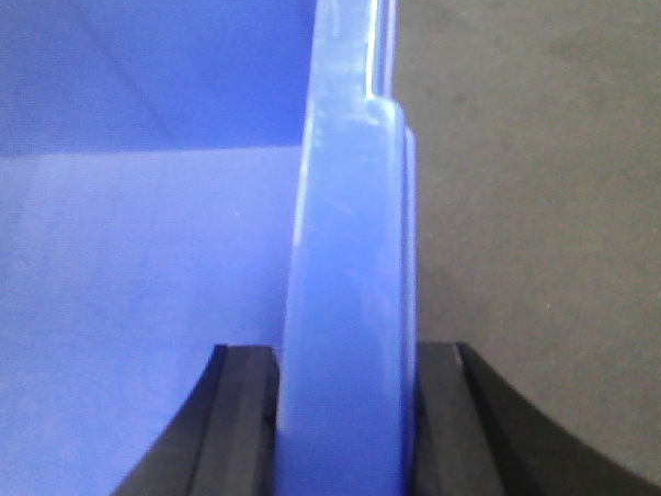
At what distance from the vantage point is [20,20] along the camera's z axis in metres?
0.238

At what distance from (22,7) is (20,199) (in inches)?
5.86

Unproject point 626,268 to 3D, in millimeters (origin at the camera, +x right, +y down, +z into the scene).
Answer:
(223, 15, 409)

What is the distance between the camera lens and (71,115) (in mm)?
315

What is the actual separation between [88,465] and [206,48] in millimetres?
214

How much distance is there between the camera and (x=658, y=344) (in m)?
0.380

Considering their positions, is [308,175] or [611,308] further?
[611,308]

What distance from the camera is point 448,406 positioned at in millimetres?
94

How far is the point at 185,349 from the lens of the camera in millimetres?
285

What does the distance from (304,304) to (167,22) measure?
0.185 metres

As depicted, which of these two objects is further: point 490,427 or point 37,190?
point 37,190

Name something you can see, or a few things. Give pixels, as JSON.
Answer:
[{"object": "conveyor", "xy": [542, 206]}]

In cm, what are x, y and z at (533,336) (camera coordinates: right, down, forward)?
(14.8, 6.5, 39.8)

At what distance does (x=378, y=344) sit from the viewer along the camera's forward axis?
9.5cm

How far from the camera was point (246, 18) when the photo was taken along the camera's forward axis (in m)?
0.231

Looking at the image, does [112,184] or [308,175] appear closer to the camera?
[308,175]

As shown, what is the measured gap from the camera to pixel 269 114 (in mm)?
302

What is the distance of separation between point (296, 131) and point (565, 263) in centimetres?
23.8
